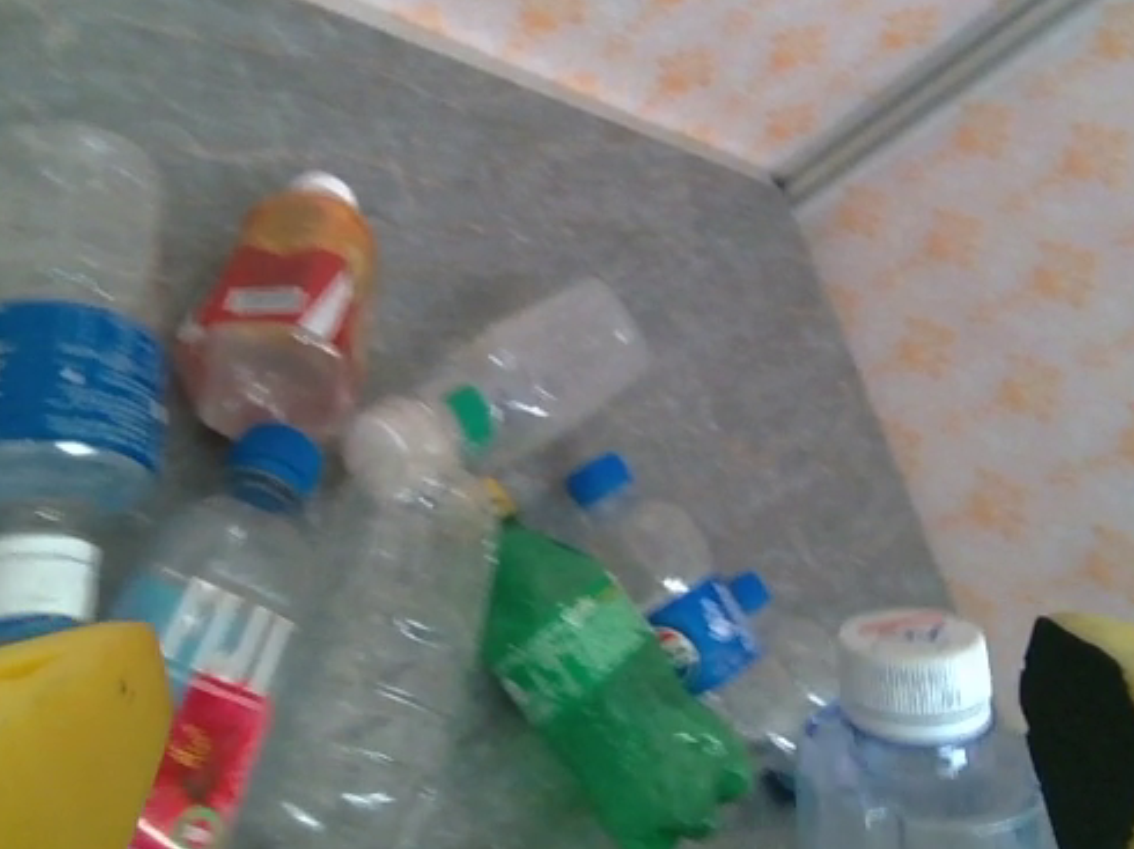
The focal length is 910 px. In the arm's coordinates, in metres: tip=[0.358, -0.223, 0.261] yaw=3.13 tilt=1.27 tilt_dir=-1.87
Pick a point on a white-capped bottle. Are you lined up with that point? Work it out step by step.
White-capped bottle: at (903, 766)
Spot straight below the gripper: below the image
Error right in the image ≈ 0.124 m
Error up in the image ≈ 0.018 m
Image right, in the arm's axes = (cos(yaw), sin(yaw)) = (cos(3.13), sin(3.13)) = (-1.000, 0.012)
Image up, in the arm's axes = (-sin(yaw), cos(yaw)) = (-0.012, -1.000)
Move = error right · image right + error up · image up = 0.124 · (-1.000, 0.012) + 0.018 · (-0.012, -1.000) = (-0.124, -0.017) m
New position = tip + move = (0.358, -0.223) + (-0.124, -0.017) = (0.234, -0.240) m
Length of the move = √((-0.124)² + (-0.017)²) = 0.125 m
Lined up (within 0.02 m)? 0.125 ≥ 0.02, so no
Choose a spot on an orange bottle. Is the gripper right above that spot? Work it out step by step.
Orange bottle: at (278, 315)
Spot straight below the gripper: below the image
Error right in the image ≈ 0.013 m
Error up in the image ≈ 0.169 m
Image right, in the arm's axes = (cos(yaw), sin(yaw)) = (cos(3.13), sin(3.13)) = (-1.000, 0.012)
Image up, in the arm's axes = (-sin(yaw), cos(yaw)) = (-0.012, -1.000)
Move = error right · image right + error up · image up = 0.013 · (-1.000, 0.012) + 0.169 · (-0.012, -1.000) = (-0.015, -0.169) m
New position = tip + move = (0.358, -0.223) + (-0.015, -0.169) = (0.343, -0.392) m
Length of the move = √((-0.015)² + (-0.169)²) = 0.170 m
Lined up (within 0.02 m)? 0.170 ≥ 0.02, so no
